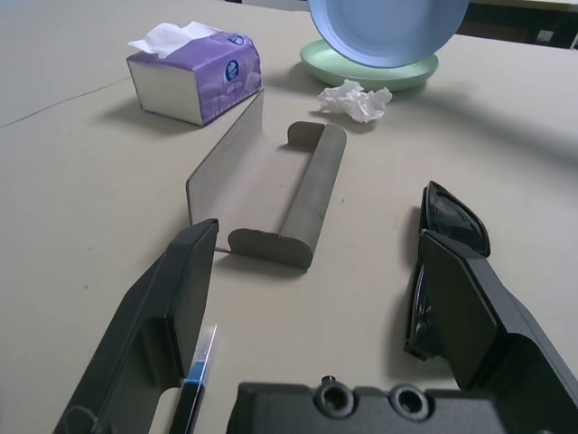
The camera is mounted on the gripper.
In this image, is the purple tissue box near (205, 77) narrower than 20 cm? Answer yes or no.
yes
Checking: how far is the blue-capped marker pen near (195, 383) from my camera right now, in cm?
approx. 17.7 cm
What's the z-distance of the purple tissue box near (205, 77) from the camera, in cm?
approx. 36.3 cm
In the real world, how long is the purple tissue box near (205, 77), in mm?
approx. 147 mm
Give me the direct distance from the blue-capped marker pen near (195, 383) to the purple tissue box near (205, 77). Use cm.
approx. 29.6 cm
